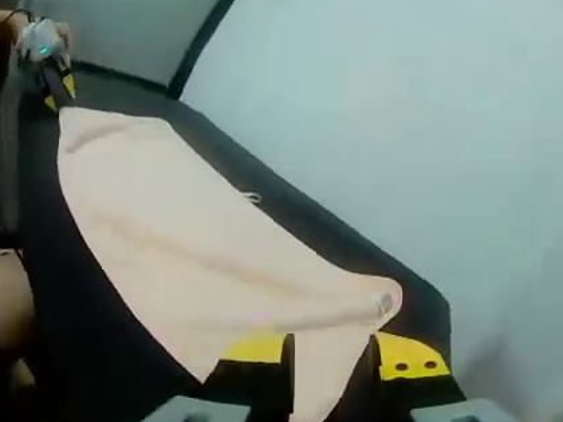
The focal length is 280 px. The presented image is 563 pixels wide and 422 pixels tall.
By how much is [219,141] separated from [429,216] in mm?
634

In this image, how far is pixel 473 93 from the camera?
53.1cm

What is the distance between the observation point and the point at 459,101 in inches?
21.89

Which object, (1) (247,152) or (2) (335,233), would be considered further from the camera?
(1) (247,152)

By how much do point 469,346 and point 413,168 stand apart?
49.7 centimetres

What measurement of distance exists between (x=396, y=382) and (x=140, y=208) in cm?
35.7

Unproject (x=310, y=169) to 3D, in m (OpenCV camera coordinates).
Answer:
(0.081, -0.118, 0.798)

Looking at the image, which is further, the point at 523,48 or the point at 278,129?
the point at 278,129

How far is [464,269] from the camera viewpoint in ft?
1.856

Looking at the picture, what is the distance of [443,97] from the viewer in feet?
1.899

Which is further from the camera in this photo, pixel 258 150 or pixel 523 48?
pixel 258 150

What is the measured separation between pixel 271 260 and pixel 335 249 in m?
0.200

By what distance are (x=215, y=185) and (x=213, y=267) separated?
0.241 m

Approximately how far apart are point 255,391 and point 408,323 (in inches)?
16.57

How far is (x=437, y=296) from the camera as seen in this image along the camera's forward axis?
22.43 inches

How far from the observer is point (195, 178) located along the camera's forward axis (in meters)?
0.509

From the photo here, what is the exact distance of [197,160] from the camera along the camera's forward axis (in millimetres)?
595

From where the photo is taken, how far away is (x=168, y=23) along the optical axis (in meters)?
0.883

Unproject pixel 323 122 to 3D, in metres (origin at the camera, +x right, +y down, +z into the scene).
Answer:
(0.114, -0.250, 0.768)

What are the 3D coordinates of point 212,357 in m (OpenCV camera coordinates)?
(-0.063, 0.122, 0.212)

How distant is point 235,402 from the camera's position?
0.063 m
